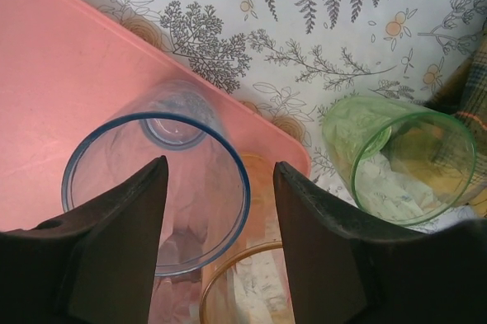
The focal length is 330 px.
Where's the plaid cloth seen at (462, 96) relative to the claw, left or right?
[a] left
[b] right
[b] right
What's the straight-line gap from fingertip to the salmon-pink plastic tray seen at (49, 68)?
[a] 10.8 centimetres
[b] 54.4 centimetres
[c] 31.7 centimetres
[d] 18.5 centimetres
[d] 18.5 centimetres
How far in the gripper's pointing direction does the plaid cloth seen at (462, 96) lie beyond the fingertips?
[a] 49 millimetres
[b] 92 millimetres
[b] 92 millimetres
